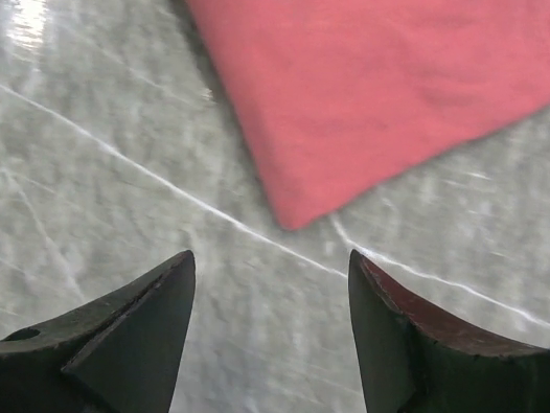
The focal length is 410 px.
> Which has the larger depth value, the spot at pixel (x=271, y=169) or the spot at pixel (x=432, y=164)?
spot at pixel (x=432, y=164)
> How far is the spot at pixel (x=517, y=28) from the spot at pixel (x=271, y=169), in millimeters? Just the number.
184
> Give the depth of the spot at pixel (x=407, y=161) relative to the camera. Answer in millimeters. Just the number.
230
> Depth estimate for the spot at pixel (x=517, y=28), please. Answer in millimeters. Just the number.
254
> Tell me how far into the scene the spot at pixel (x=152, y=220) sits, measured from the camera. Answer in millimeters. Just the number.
221
